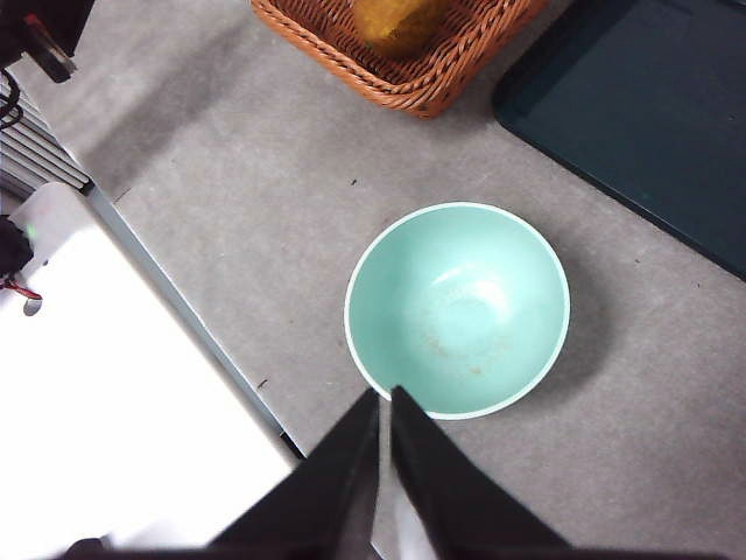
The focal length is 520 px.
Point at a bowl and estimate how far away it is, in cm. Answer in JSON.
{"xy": [457, 307], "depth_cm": 33.1}
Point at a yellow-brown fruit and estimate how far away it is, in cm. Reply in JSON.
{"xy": [396, 20], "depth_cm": 36.9}
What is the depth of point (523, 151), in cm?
35.7
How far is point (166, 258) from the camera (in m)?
0.413
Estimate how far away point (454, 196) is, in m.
0.362
